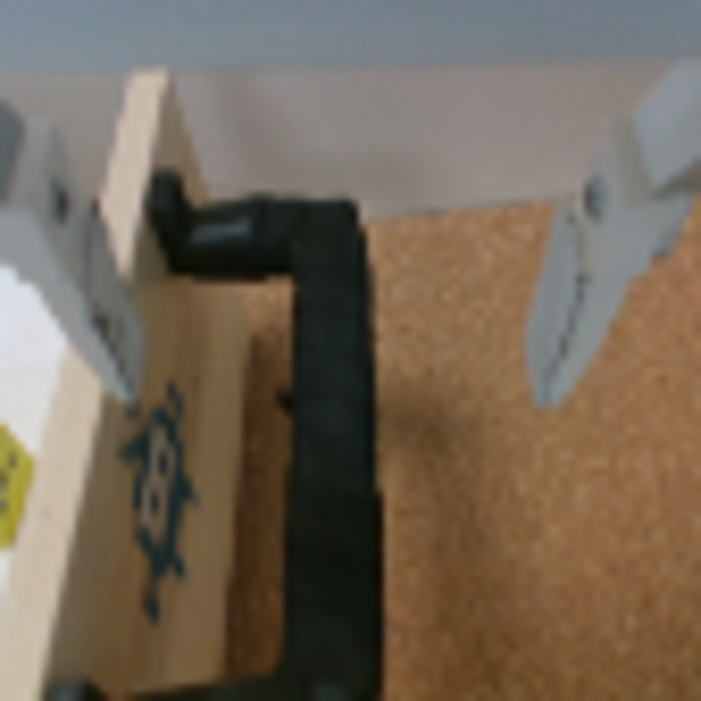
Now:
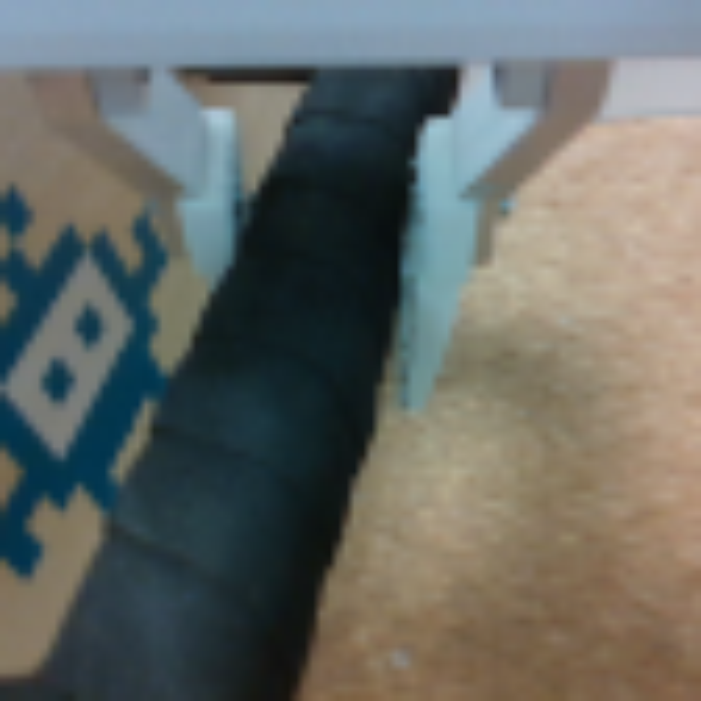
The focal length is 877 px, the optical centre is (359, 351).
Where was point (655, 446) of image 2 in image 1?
hidden
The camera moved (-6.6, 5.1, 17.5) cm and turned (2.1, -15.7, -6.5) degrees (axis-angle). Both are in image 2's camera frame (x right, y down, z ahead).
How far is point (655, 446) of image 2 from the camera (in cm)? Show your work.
In image 1: hidden, so can't triangulate
Depth ≈ 28.4 cm
